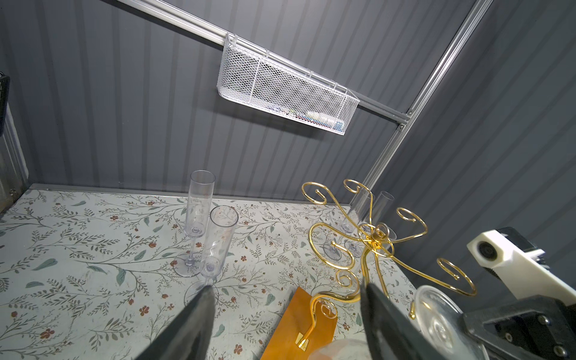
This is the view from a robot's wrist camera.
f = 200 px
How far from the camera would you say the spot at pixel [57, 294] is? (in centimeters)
about 36.6 cm
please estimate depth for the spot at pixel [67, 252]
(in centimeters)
about 42.4 cm
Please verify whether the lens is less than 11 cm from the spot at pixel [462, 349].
nope
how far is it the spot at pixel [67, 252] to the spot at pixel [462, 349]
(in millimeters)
about 661 mm
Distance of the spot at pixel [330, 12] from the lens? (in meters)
about 0.555 m
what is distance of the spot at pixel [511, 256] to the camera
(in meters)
about 0.220 m
